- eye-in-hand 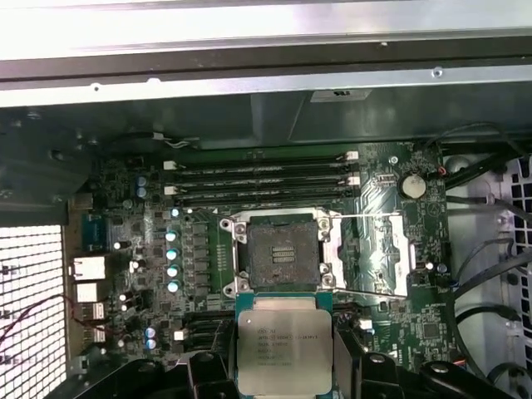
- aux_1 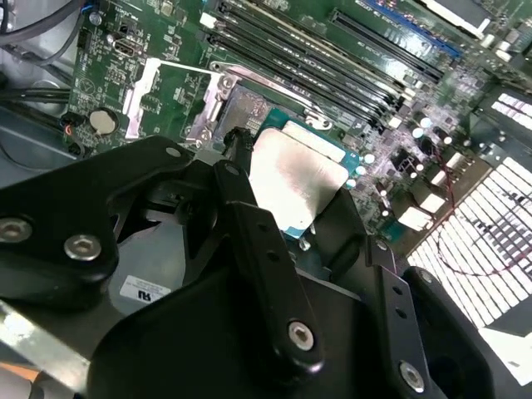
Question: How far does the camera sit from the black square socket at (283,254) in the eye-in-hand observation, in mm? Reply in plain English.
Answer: Roughly 275 mm from the viewpoint.

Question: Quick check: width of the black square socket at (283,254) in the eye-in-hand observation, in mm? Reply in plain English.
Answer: It's about 57 mm across.

